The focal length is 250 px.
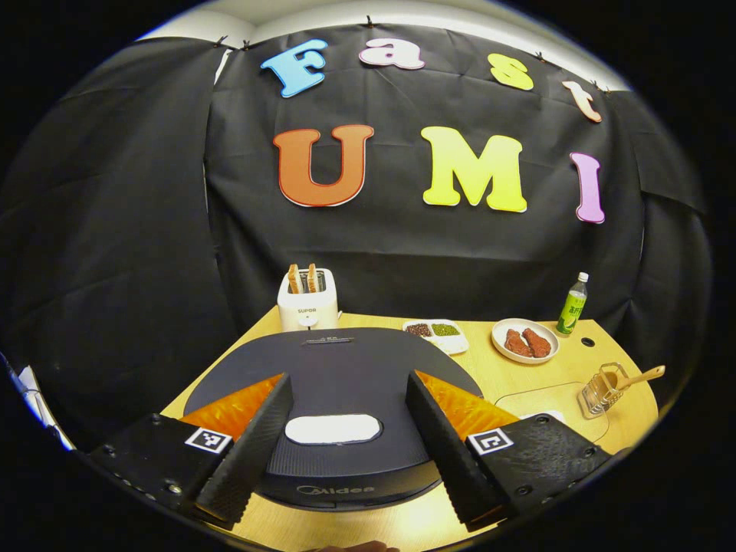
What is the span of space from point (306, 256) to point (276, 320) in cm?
24.7

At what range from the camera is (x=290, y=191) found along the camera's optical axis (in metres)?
0.69

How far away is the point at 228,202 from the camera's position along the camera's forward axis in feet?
2.27

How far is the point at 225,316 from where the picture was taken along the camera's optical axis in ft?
2.53

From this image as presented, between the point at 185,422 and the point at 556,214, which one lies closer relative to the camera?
the point at 185,422

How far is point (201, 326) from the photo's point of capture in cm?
67.8

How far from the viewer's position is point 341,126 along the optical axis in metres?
0.62

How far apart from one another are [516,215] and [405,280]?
17.28 inches

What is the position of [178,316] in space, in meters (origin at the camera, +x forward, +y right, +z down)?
(0.599, -0.607, 0.146)

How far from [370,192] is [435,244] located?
0.26m

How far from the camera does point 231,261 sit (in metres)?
0.76

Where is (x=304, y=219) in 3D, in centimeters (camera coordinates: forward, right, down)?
(71.3, -19.3, -19.7)

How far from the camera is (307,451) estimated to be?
9.0cm

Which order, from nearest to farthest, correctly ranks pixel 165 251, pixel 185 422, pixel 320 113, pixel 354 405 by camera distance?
pixel 185 422 < pixel 354 405 < pixel 165 251 < pixel 320 113

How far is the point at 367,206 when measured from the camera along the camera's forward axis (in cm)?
69.1

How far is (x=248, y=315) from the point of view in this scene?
2.697ft

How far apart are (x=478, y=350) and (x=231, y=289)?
32.00 inches

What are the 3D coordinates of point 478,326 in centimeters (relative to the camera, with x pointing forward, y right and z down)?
(62.4, 31.3, 15.9)

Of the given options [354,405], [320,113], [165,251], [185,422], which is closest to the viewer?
[185,422]

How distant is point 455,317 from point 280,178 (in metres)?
0.76

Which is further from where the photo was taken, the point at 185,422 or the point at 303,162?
the point at 303,162

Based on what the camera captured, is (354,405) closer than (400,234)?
Yes

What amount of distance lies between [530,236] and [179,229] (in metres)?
1.12
